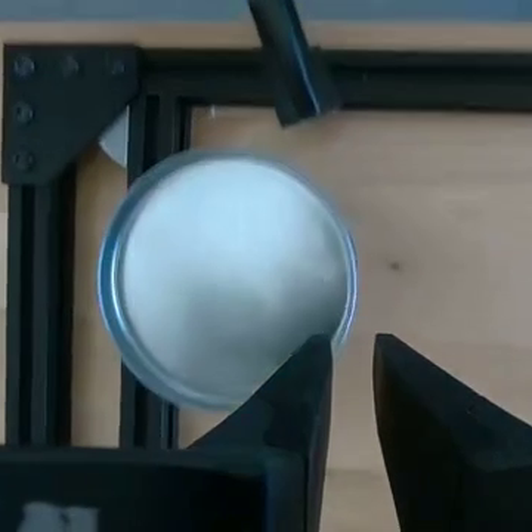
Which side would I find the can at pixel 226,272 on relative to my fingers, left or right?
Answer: I'm going with left.
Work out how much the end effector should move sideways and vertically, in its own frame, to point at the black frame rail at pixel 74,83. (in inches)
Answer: Go 4.2in left and 2.4in up.
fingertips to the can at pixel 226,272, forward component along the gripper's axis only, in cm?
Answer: About 2.5cm along the axis.
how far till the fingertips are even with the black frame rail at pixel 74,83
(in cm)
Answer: Estimated 11.7cm.
